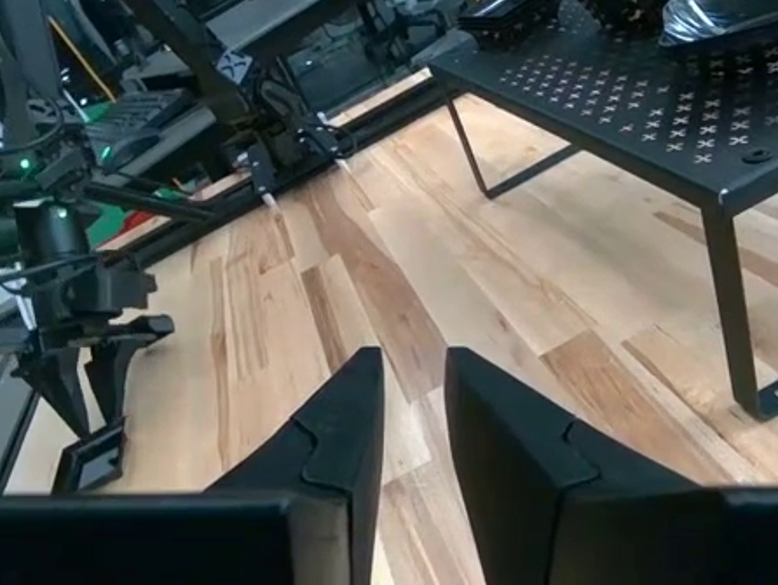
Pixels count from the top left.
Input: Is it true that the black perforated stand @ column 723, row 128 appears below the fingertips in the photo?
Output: no
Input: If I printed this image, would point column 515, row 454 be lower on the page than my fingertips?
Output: yes
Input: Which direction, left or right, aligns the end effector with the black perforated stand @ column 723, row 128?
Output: right
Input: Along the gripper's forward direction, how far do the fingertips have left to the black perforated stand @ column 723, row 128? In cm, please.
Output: about 14 centimetres
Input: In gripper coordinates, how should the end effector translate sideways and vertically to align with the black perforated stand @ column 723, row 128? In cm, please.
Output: 14 centimetres right, 3 centimetres up
